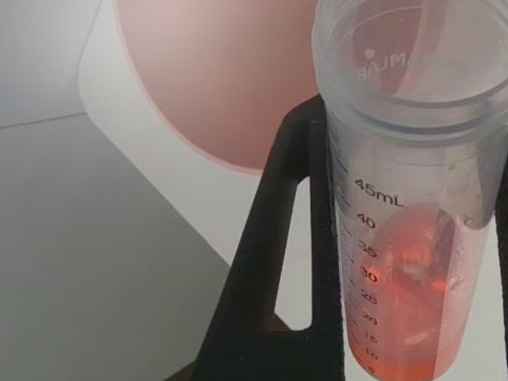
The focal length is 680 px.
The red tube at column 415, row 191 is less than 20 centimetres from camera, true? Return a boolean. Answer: true
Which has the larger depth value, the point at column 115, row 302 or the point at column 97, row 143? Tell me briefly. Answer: The point at column 115, row 302 is the farther one.
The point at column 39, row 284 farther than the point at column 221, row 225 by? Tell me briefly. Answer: The gap is 15 centimetres.
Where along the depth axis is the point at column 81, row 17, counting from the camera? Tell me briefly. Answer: Close to 41 centimetres.
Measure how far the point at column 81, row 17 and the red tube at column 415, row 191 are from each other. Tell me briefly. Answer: They're about 34 centimetres apart.
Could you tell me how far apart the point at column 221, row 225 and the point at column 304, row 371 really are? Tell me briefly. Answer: Around 33 centimetres, point to point.
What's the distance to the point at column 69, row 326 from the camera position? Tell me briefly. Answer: I'd estimate 63 centimetres.
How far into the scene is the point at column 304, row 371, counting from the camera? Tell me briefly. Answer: The point at column 304, row 371 sits about 8 centimetres away.
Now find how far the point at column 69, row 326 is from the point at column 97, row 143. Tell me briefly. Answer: Looks like 21 centimetres.
